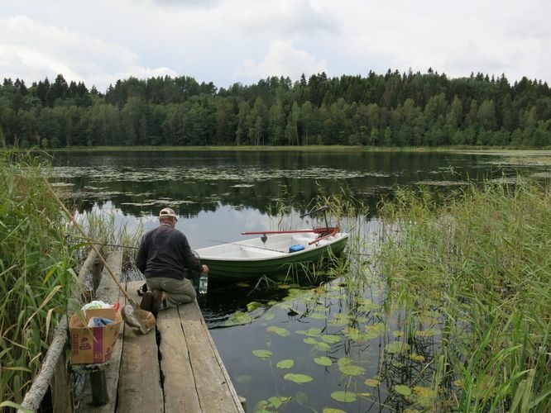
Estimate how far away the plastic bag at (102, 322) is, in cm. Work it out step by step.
Endpoints: (88, 323), (114, 321)
True size ≈ 21.3 cm
Size in the image = √((114 − 88)² + (323 − 321)²) = 26 px
Focal length ≈ 420 px
Distance = focal length × true size / size in the image = 420 × 21.3 / 26 = 344.1 cm
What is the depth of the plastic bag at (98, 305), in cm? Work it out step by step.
Endpoints: (80, 308), (111, 306)
True size ≈ 26.0 cm
Size in the image = √((111 − 80)² + (308 − 306)²) = 31 px
Distance = focal length × true size / size in the image = 420 × 26.0 / 31 = 352.3 cm
